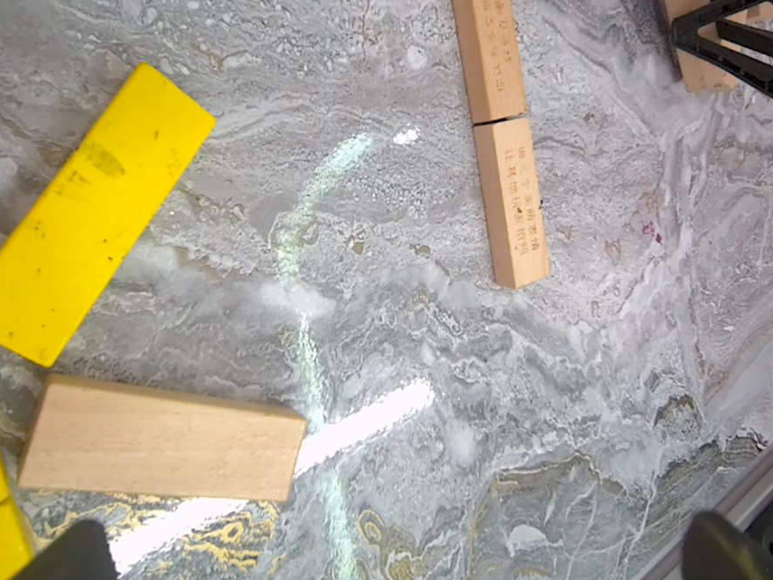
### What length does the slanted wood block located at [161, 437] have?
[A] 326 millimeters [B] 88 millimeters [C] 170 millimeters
[B] 88 millimeters

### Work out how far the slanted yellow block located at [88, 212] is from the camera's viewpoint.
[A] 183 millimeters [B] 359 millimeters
[A] 183 millimeters

